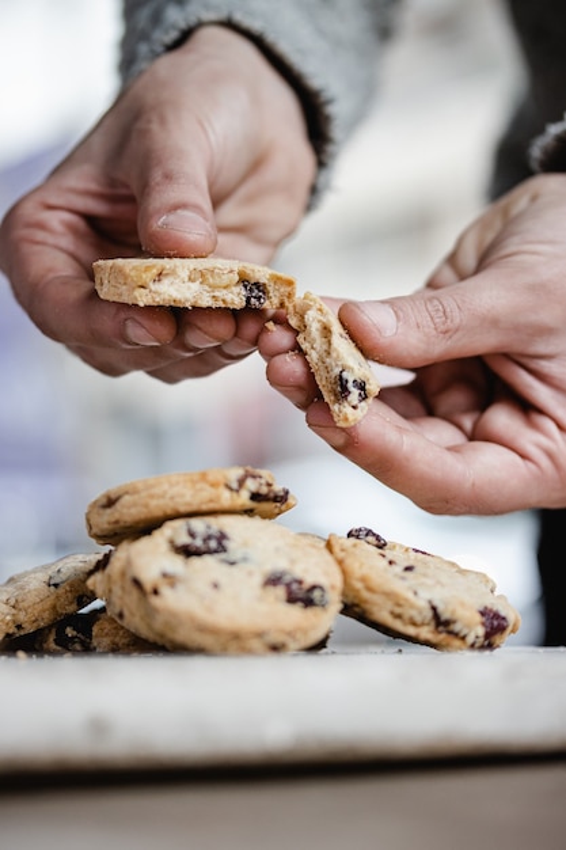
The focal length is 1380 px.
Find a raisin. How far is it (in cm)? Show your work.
Pixel: (297, 589)
Edge pixels: (268, 576), (327, 603)
Apparent span = sqrt((327 - 268)^2 + (603 - 576)^2) = 65 px
True span ≈ 1.8 cm
Distance = focal length * true span / apparent span = 1380 * 1.8 / 65 = 38.2 cm
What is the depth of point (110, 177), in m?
0.567
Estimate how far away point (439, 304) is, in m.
0.484
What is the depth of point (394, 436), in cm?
47.7
